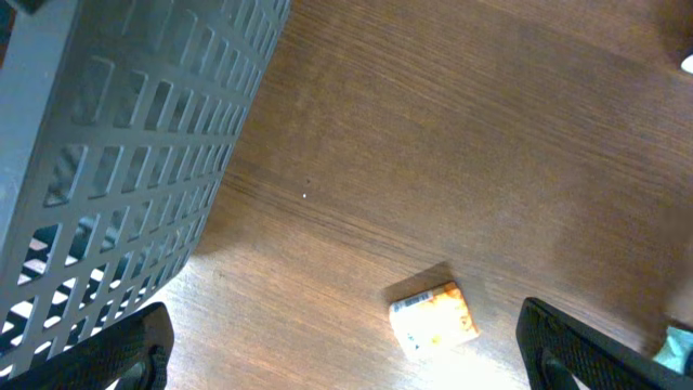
Operator: What about the small orange box at [434, 319], within 600 millimeters of the jaw tips? Return a boolean.
Robot: True
Operator: How far is the dark grey basket at [108, 163] from where the fingertips are in millimeters? A rough figure will do.
Robot: 140
